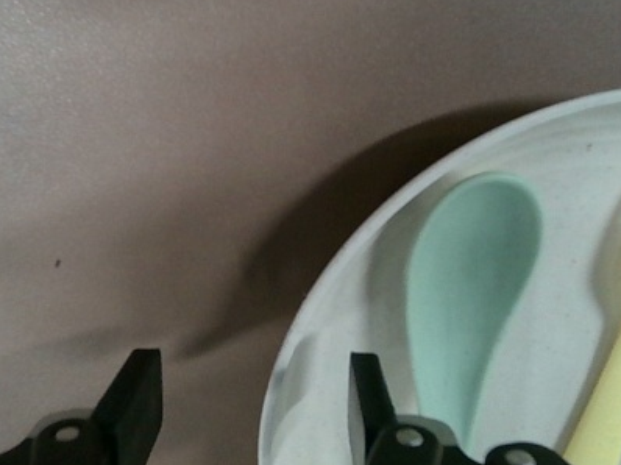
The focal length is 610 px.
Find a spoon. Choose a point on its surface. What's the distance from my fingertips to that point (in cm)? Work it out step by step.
Where the fingertips would meet: pixel (254, 405), depth ≈ 16.4 cm
Spoon: pixel (476, 247), depth ≈ 17.1 cm
Forward = object depth − fingertip depth = 17.1 − 16.4 = 0.7 cm
Right of the fingertips ≈ 6.2 cm
Down from the fingertips ≈ -4.2 cm
Total distance = √(forward² + right² + down²) = √(0.7² + 6.2² + (-4.2)²) = 7.5 cm
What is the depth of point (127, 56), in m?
0.149
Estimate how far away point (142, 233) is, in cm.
16.3
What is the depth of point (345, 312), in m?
0.176
